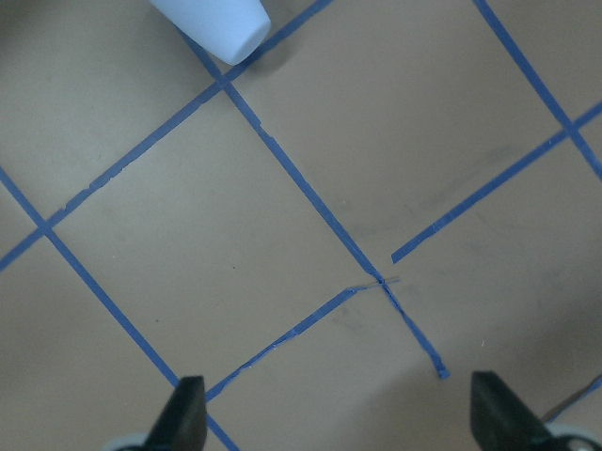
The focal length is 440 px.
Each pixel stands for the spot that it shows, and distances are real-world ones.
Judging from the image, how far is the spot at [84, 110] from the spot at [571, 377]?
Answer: 57.0 cm
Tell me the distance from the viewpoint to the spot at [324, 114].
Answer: 42.9 cm
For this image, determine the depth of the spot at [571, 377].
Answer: 45.5 cm
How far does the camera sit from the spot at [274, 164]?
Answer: 43.7 cm
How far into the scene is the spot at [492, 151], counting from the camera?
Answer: 42.8 cm
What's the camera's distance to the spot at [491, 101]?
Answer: 42.2 cm
